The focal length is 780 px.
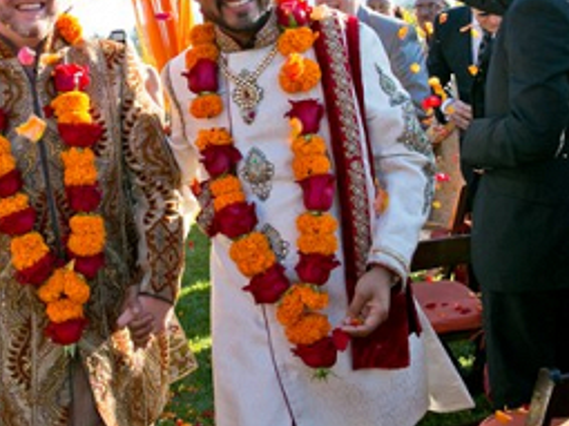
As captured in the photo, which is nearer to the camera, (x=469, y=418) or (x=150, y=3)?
(x=469, y=418)

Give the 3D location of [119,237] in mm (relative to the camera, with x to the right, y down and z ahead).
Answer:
(-604, 91, 2810)

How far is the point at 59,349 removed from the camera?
2628mm

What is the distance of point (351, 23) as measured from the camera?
2812mm

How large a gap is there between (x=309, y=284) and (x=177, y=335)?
0.75m

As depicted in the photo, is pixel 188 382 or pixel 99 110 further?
pixel 188 382

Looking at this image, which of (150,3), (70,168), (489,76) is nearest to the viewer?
(70,168)

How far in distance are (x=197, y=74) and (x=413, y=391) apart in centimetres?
134

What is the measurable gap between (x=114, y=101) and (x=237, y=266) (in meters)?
0.74

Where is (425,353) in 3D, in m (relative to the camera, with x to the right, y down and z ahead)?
(0.50, 0.51, 3.04)

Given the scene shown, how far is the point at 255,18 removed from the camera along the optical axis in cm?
272

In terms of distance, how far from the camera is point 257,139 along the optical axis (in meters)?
2.75

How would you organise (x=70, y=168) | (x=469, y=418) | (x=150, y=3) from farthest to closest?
1. (x=150, y=3)
2. (x=469, y=418)
3. (x=70, y=168)

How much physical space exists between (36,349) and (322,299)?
982mm

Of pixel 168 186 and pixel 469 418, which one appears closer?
pixel 168 186

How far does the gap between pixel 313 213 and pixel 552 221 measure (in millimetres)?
1279

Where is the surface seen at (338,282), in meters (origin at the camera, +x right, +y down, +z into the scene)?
(0.17, 0.23, 2.74)

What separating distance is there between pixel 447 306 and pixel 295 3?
2390mm

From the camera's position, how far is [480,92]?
13.9 feet

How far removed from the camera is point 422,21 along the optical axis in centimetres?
933

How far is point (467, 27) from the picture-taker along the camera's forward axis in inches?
289

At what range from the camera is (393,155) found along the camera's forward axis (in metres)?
2.78

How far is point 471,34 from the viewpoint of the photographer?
7.32 meters
